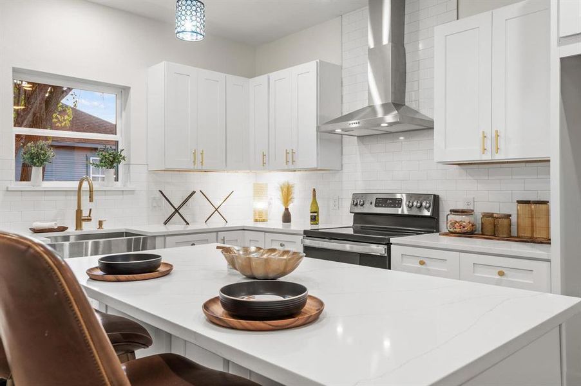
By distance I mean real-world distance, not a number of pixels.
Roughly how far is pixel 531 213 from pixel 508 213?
0.33 metres

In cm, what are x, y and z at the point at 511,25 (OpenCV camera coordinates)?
(144, -109, 300)

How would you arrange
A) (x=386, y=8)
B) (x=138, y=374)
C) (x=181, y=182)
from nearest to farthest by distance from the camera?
(x=138, y=374) → (x=386, y=8) → (x=181, y=182)

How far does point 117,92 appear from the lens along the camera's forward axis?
178 inches

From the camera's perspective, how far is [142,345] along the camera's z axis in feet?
5.36

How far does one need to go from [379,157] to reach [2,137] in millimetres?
3215

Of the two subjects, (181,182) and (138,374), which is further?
(181,182)

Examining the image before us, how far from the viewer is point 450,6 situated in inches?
147

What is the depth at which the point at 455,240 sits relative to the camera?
3096 mm

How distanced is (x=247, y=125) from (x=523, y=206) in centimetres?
292

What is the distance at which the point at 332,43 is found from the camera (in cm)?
473

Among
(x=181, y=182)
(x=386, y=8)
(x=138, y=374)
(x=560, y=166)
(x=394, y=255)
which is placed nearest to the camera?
(x=138, y=374)

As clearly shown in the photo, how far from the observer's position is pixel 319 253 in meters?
3.79

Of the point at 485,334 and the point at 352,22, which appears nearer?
the point at 485,334

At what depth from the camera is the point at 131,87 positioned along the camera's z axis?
4477 mm

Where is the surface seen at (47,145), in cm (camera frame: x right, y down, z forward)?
(-215, -43, 407)

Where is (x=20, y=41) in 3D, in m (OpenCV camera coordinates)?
(-2.24, -1.26, 3.81)

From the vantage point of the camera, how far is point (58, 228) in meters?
3.75

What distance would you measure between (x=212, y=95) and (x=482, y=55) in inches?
103

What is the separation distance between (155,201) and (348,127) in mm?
2111

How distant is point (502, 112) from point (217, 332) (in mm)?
2669

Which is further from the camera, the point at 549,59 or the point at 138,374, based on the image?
the point at 549,59

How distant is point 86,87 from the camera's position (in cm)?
433
